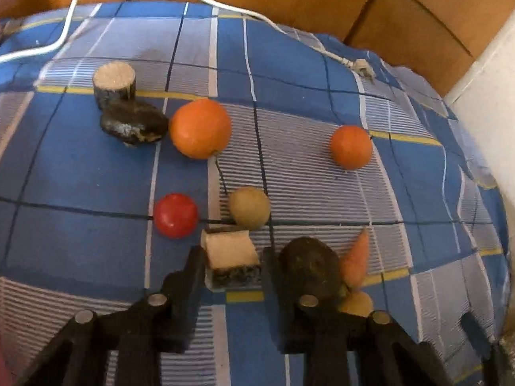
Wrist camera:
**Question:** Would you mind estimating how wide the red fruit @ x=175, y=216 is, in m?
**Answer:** Close to 0.025 metres.

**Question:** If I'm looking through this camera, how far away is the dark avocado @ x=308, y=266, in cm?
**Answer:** The depth is 12.6 centimetres.

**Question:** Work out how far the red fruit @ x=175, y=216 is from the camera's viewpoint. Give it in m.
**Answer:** It's about 0.126 metres away.

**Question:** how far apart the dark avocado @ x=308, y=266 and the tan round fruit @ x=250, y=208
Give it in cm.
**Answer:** About 4.7 centimetres, straight-line.

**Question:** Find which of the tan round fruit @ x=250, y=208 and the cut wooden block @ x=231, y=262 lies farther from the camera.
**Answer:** The tan round fruit, it's more distant.

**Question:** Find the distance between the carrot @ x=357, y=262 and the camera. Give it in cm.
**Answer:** The camera is 14.0 centimetres from the carrot @ x=357, y=262.

